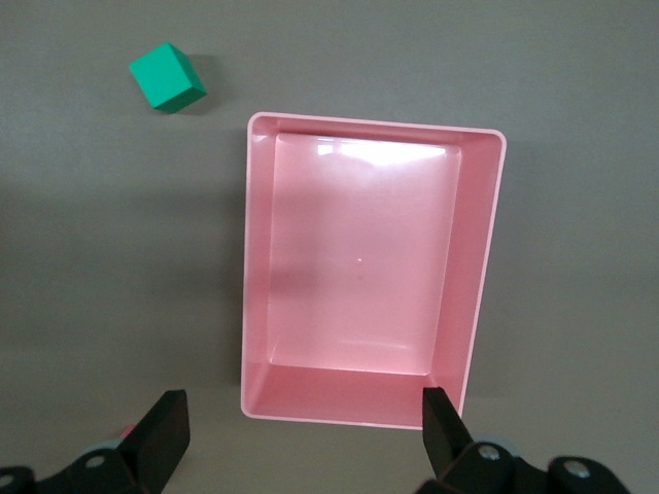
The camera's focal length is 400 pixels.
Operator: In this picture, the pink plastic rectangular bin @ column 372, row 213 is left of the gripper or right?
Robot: Right.
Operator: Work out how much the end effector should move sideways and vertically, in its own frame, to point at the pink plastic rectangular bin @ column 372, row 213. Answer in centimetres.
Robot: Right 6.3 cm, then up 6.5 cm.
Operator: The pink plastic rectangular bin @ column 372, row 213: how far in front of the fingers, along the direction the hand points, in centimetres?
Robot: 32.8 cm.
